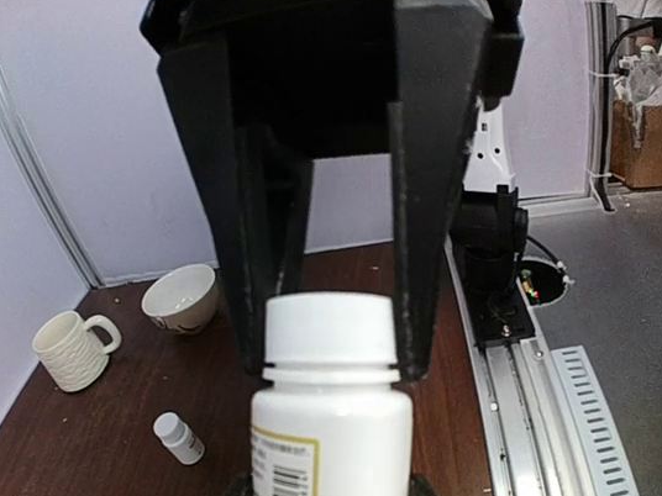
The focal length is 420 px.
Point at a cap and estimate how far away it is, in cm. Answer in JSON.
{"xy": [336, 328], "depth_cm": 7.3}
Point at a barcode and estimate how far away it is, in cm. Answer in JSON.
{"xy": [290, 483], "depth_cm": 6.8}
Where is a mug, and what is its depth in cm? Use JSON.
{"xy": [73, 354], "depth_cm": 51.2}
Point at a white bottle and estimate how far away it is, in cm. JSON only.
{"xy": [331, 431], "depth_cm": 6.8}
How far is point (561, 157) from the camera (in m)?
0.590
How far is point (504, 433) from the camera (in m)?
0.345
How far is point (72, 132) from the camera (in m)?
0.641
